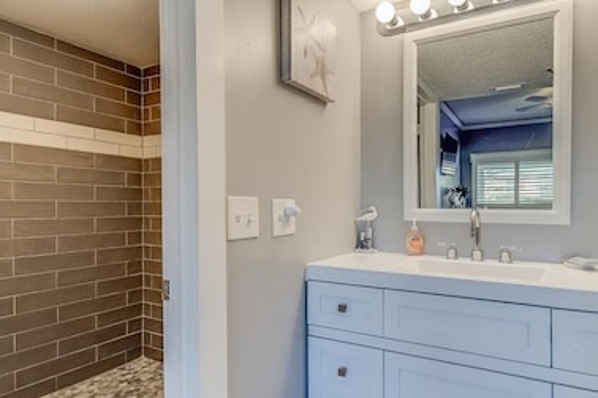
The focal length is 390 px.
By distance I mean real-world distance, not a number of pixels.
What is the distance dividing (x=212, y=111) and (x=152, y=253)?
6.55 feet

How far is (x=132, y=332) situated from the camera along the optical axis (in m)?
2.75

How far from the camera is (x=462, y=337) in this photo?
1141 mm

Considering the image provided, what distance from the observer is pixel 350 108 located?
1.87 metres

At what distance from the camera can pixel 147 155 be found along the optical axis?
284 centimetres

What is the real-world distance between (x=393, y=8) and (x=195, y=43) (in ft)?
3.71

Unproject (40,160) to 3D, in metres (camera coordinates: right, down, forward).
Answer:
(-1.42, -0.20, 2.34)

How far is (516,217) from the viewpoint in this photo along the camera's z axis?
1558 millimetres

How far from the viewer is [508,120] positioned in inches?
63.5

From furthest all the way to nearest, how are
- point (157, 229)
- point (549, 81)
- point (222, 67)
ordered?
point (157, 229), point (549, 81), point (222, 67)

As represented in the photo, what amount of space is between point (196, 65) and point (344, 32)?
1005 mm

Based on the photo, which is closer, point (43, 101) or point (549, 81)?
point (549, 81)

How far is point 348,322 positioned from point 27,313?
1.90 m

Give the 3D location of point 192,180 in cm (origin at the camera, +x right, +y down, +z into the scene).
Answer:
(-26, -4, 102)

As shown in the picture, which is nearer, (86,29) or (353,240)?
(353,240)

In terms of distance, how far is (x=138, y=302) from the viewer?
2798mm

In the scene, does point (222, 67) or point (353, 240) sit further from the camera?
point (353, 240)

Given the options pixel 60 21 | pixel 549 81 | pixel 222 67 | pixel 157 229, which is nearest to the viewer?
pixel 222 67

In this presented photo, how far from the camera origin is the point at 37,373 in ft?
7.40

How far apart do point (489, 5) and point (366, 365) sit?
1.52 m

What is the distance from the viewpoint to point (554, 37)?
60.7 inches

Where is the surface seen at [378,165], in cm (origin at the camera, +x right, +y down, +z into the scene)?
(40, -16, 189)

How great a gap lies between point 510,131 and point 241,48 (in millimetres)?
1137
